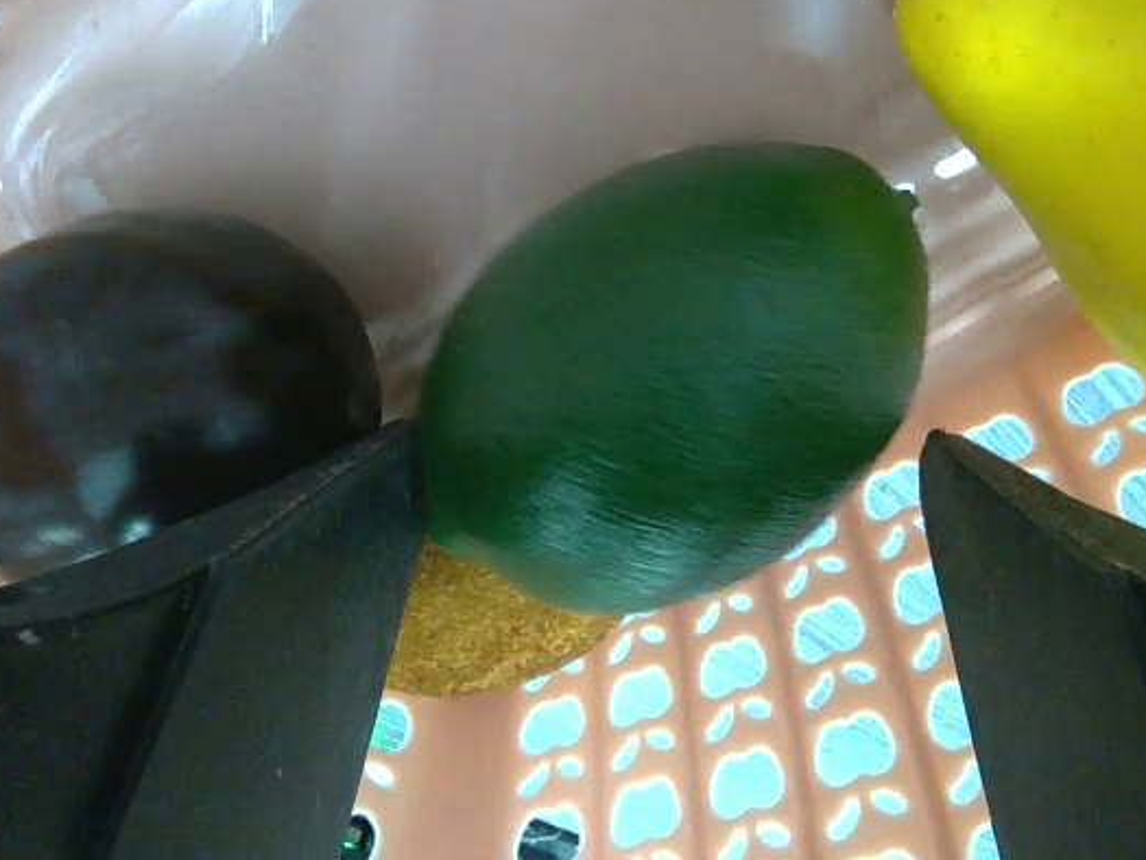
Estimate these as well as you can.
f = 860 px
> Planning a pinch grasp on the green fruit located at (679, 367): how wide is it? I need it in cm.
7.6 centimetres wide.
